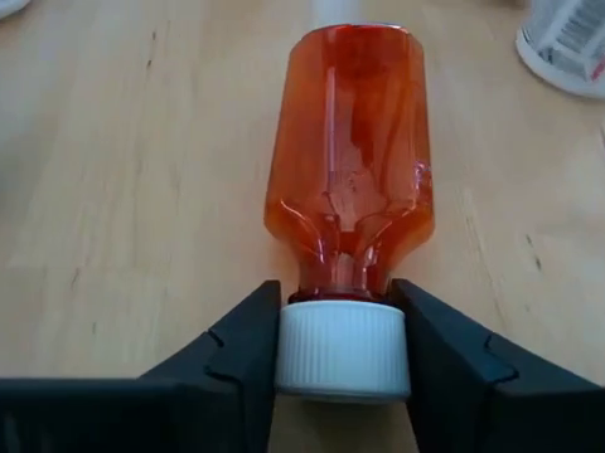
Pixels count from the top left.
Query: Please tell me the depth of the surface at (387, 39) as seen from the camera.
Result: About 0.112m
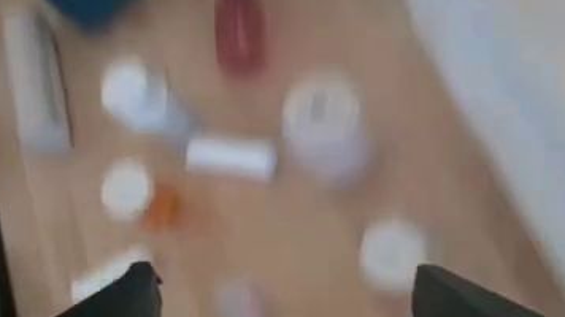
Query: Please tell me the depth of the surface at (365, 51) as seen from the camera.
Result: About 0.455m
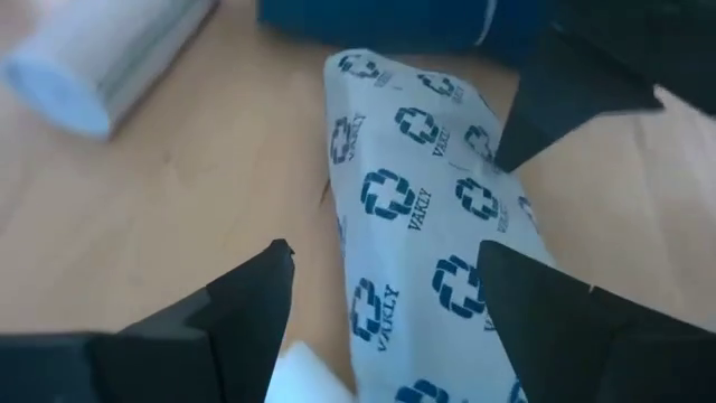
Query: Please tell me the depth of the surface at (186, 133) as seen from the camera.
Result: About 0.209m
